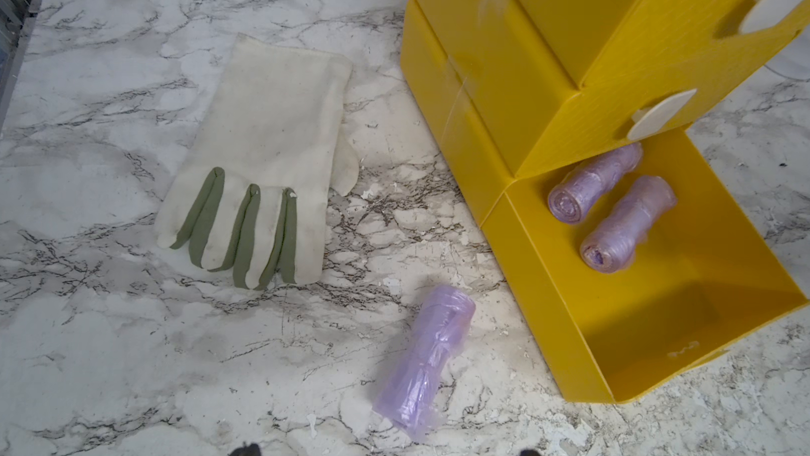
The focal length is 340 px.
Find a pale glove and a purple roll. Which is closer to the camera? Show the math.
Pale glove: at (245, 202), depth ≈ 30.0 cm
Purple roll: at (441, 325), depth ≈ 25.1 cm
Compare the depths: 25.1 < 30.0
Closer to the camera: purple roll
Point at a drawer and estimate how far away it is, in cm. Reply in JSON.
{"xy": [621, 22], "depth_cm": 14.5}
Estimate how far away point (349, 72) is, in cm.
36.1
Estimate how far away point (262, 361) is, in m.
0.268
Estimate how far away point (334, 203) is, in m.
0.318
